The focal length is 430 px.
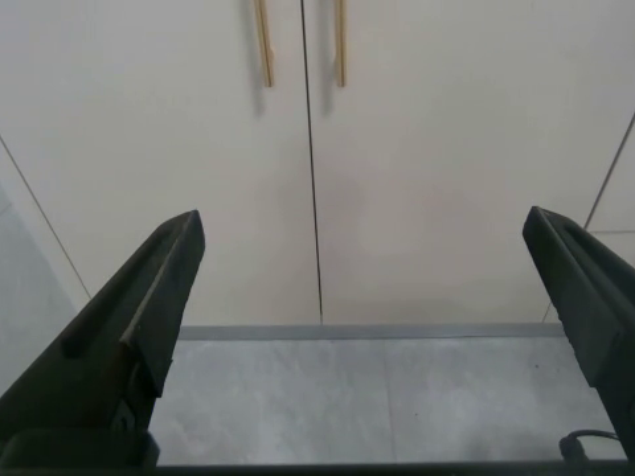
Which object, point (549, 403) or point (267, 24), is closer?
point (267, 24)

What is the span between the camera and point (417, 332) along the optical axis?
0.86 m

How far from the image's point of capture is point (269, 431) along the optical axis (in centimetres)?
75.1

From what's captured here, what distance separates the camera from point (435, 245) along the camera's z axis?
0.66 m

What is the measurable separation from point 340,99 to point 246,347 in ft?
1.84

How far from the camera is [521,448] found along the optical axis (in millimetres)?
700

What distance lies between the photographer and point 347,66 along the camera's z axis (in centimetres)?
49.0

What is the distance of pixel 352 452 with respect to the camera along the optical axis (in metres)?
0.72

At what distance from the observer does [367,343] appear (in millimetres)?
880

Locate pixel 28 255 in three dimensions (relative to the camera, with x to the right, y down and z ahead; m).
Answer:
(-0.434, 0.027, 0.662)

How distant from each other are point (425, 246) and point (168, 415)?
545 millimetres

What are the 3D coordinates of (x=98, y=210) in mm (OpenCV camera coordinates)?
(-312, -39, 629)

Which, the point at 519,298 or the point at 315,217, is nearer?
the point at 315,217

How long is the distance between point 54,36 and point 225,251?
34.2cm

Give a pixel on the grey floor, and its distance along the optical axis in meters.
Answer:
(349, 396), 0.793 meters

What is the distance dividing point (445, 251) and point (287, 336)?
387 mm

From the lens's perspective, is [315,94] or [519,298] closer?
[315,94]

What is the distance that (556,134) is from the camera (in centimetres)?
53.6
